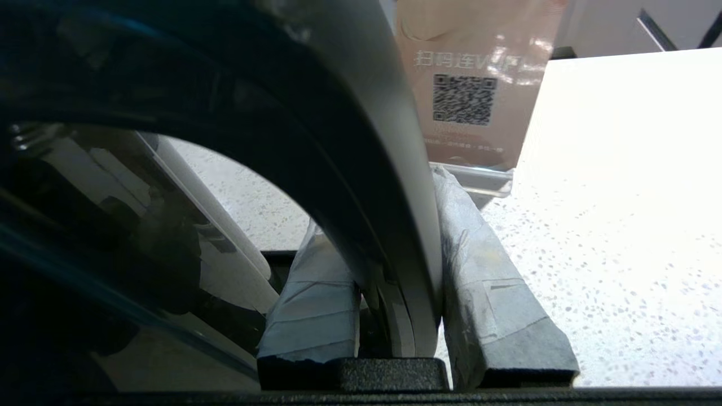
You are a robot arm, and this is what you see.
> What's the distance to the QR code at pixel (468, 84) from the camera position?
[A] 12.8 cm [B] 53.2 cm [C] 26.1 cm
C
> What's the distance to the spot at pixel (643, 286) from the camera position?
[A] 25.0 cm [B] 14.8 cm [C] 8.8 cm
A
> What's the distance to the spot at pixel (410, 256) from the camera position?
[A] 7.1 cm [B] 55.0 cm [C] 27.8 cm [D] 14.1 cm
A
> What's the distance to the spot at pixel (615, 83) from the camera position?
[A] 38.2 cm [B] 18.9 cm [C] 77.1 cm
A
> What's the distance to the spot at pixel (701, 224) from the camera position?
[A] 8.0 cm [B] 14.7 cm [C] 49.9 cm [D] 27.1 cm
D
> What's the distance to the spot at pixel (672, 187) from the camera position?
[A] 17.3 cm [B] 29.4 cm
B
